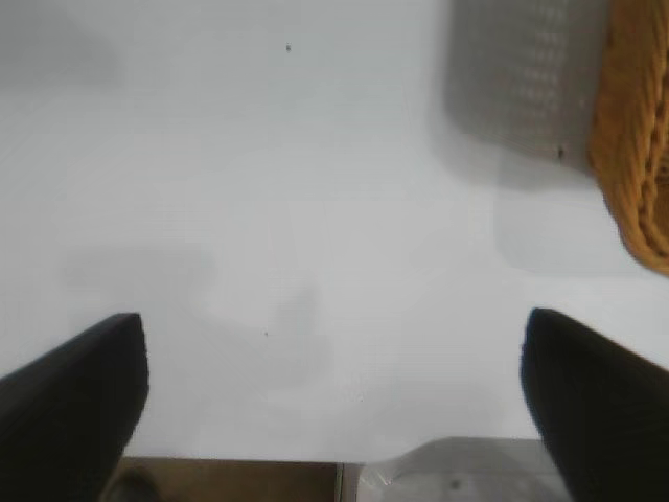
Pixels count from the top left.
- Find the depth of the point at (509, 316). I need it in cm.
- 34.5 cm
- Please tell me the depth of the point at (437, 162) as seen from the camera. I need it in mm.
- 316 mm
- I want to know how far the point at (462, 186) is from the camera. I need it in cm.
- 32.1 cm
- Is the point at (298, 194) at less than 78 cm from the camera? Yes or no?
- yes
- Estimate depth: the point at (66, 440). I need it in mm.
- 91 mm
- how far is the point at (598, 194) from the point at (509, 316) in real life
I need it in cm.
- 9.2 cm
